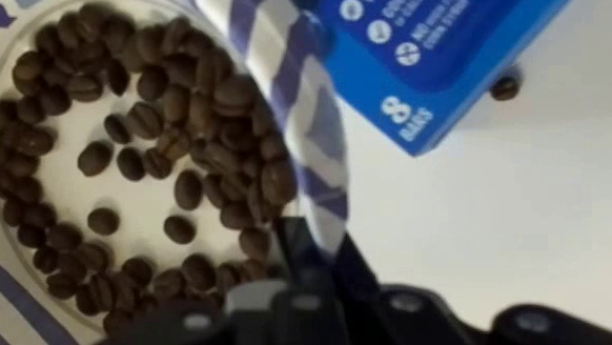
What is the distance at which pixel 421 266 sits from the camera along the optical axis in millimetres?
309

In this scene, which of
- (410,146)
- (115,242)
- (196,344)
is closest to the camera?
(196,344)

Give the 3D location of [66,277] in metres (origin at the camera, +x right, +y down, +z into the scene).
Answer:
(-0.067, 0.029, 0.208)

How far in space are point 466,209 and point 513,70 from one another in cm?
5.3

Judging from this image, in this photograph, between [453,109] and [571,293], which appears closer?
[453,109]

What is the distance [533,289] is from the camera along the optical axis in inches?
11.63

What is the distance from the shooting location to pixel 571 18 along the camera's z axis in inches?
10.47

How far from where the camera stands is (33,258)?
0.21 m

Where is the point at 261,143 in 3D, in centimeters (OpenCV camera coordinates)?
(-1.0, -0.7, 17.6)

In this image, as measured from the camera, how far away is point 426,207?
0.990 ft

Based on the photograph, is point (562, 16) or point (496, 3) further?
point (562, 16)

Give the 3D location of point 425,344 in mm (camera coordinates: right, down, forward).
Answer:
(17, 26, 120)

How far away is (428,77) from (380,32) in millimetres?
21

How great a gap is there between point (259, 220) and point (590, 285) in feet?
0.51

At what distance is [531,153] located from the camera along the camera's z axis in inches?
11.08

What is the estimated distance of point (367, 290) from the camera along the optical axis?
0.14 meters

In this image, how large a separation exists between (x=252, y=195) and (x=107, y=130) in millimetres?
45

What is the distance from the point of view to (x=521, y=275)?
0.969 ft

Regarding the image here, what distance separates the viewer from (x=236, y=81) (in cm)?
17.3

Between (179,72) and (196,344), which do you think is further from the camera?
(179,72)

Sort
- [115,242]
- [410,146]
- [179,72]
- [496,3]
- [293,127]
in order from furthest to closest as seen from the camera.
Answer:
1. [410,146]
2. [496,3]
3. [115,242]
4. [179,72]
5. [293,127]

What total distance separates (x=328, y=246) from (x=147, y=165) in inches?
2.58

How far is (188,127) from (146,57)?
1.9 cm
